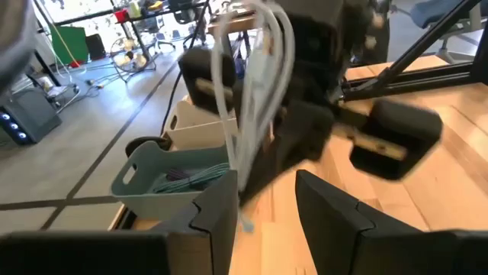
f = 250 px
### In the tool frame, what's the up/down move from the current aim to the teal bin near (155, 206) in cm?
down 17.6 cm

